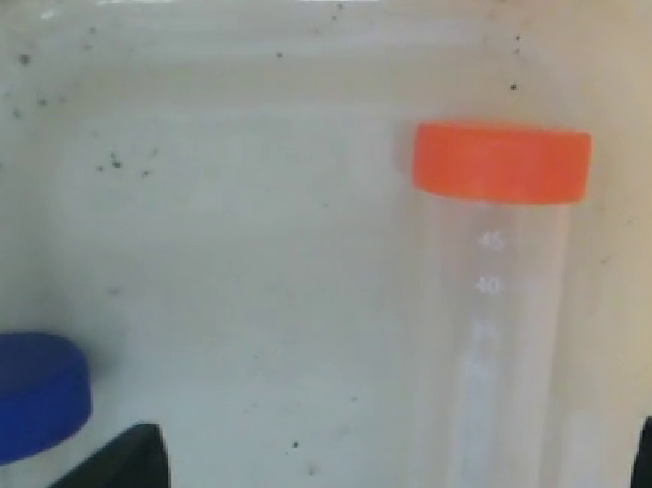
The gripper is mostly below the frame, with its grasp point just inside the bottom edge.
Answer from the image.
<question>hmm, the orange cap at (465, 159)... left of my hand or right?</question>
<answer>right</answer>
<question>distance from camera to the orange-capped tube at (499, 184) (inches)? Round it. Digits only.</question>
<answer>6</answer>
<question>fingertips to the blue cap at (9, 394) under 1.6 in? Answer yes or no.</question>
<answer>No.</answer>
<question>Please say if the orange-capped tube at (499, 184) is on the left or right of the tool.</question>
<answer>right</answer>
